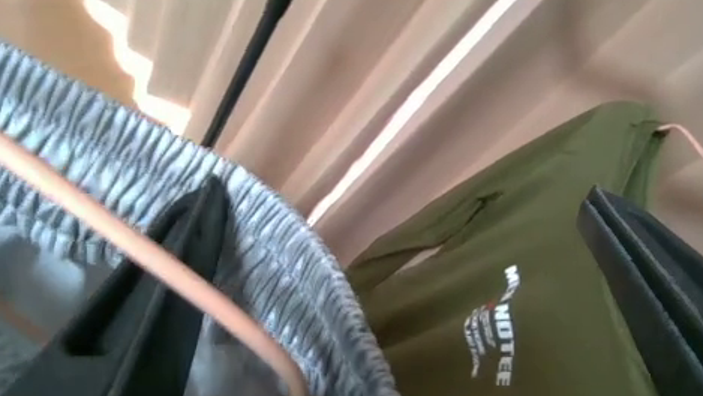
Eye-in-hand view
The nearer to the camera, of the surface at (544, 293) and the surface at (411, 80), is the surface at (544, 293).
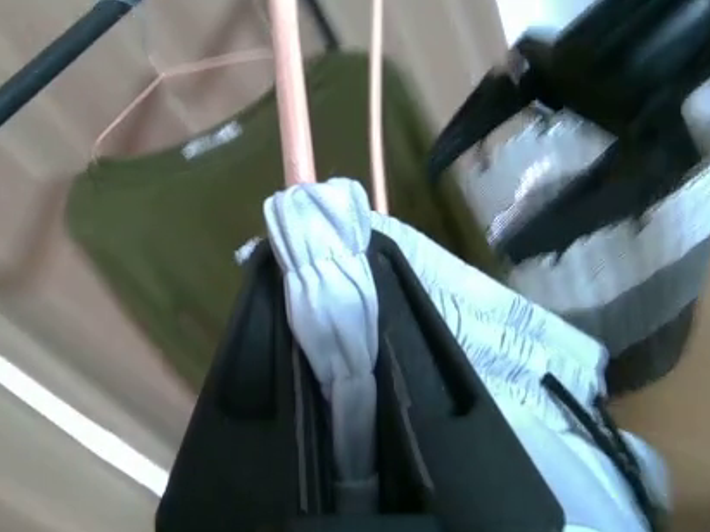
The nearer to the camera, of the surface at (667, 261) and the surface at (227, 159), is the surface at (227, 159).
